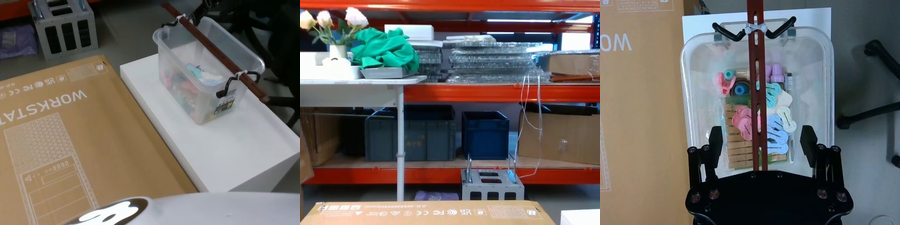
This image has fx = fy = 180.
[INFO] range the basket near (689,102) to the point at (616,85) (centimeters): 30.5
[INFO] measured depth of the basket near (689,102) (centimeters): 24.8
[INFO] depth of the point at (616,85) (centimeters): 43.4
[INFO] point-to-point distance the point at (695,179)–the point at (641,131) (centimeters): 39.1
[INFO] spatial distance the point at (873,179) to the point at (772,62) (centimeters): 100.1
[INFO] the point at (641,131) depth value (centimeters): 45.0
[INFO] distance from camera to the point at (772,62) (centimeters): 36.3
[INFO] camera proximity the point at (873,179) vs the point at (695,179): point at (695,179)
